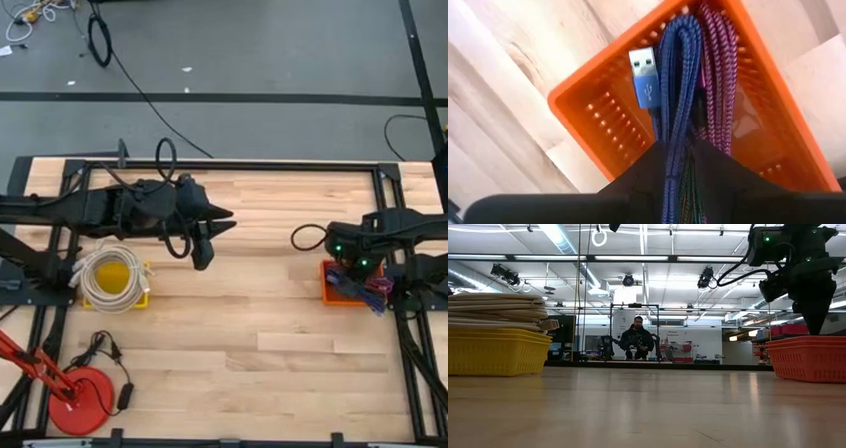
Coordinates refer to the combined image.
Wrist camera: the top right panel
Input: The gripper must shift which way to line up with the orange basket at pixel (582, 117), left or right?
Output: Left.
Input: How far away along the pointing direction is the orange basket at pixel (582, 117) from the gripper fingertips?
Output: 1.2 in.
